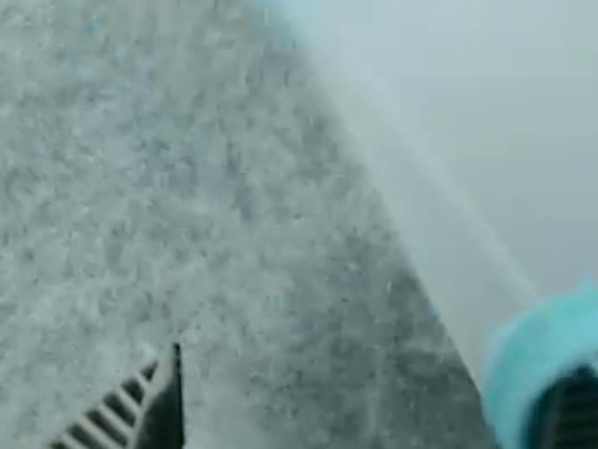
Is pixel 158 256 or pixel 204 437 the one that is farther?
pixel 158 256

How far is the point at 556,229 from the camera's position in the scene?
20.6cm

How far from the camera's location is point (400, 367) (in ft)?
0.691

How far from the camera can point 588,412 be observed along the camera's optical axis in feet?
0.348

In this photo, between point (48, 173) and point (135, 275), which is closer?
point (135, 275)

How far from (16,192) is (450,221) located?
0.479 feet

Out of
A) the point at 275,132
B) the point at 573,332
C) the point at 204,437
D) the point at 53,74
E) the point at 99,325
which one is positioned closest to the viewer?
the point at 573,332

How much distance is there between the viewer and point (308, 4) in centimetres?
26.3

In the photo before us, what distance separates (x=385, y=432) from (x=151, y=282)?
0.084m

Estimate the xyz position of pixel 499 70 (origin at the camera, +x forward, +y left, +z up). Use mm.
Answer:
(236, -60, 46)

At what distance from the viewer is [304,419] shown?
0.682ft

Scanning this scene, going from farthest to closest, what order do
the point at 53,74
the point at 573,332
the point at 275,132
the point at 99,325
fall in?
the point at 53,74, the point at 275,132, the point at 99,325, the point at 573,332

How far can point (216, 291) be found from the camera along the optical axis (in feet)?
0.755

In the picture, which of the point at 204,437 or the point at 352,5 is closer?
the point at 204,437

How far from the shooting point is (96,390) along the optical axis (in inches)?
8.69

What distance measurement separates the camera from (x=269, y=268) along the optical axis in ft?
0.758

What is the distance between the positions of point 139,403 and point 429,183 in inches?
5.07

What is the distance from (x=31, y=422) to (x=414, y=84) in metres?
0.151

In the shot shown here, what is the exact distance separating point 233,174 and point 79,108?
67 mm

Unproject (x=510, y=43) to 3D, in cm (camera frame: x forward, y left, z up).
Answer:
(24.0, -6.4, 5.5)

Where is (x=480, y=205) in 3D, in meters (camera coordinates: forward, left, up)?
(0.212, -0.049, 0.005)

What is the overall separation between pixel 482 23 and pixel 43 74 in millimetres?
157

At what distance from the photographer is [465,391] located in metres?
0.205
